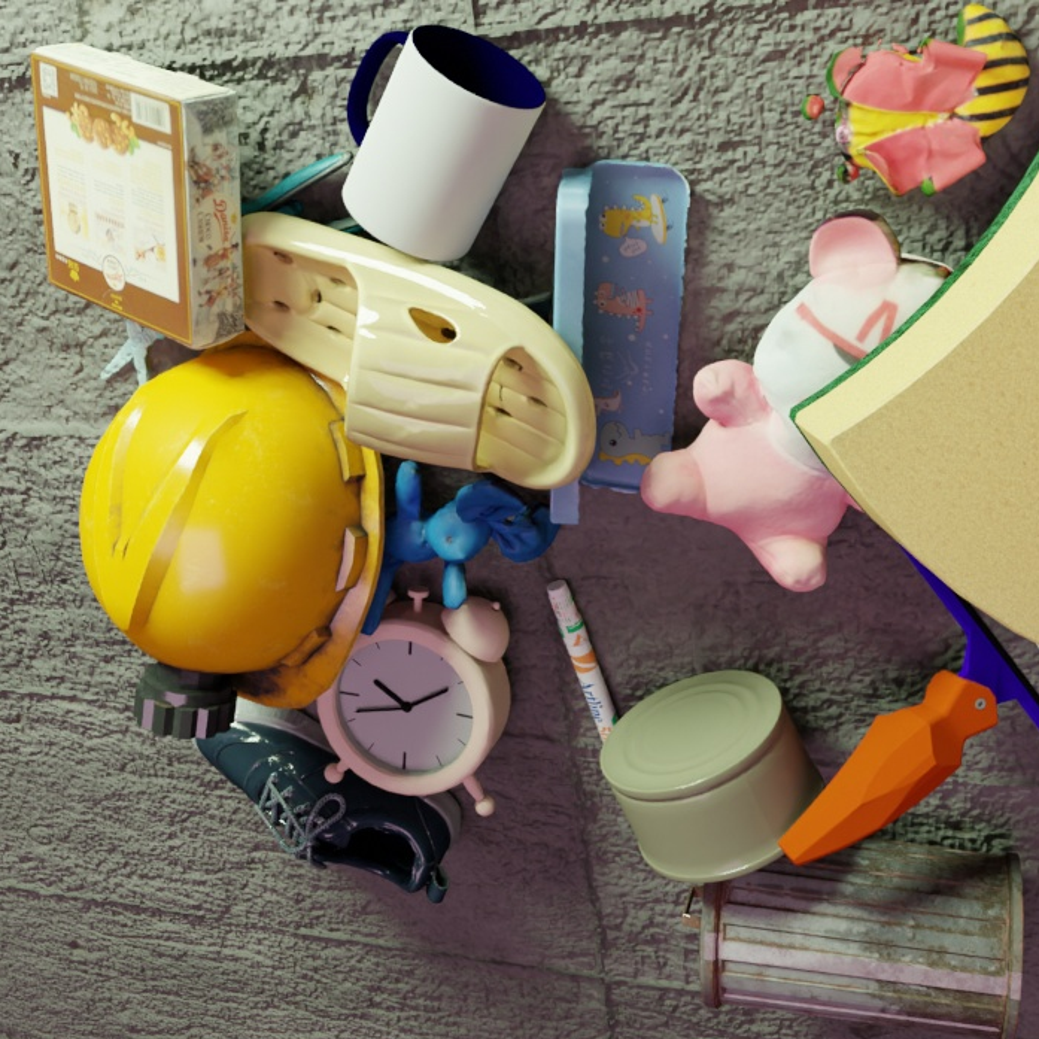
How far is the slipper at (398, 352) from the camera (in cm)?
77.2
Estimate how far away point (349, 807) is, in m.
1.01
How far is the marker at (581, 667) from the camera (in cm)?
94.3
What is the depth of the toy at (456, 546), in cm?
87.9
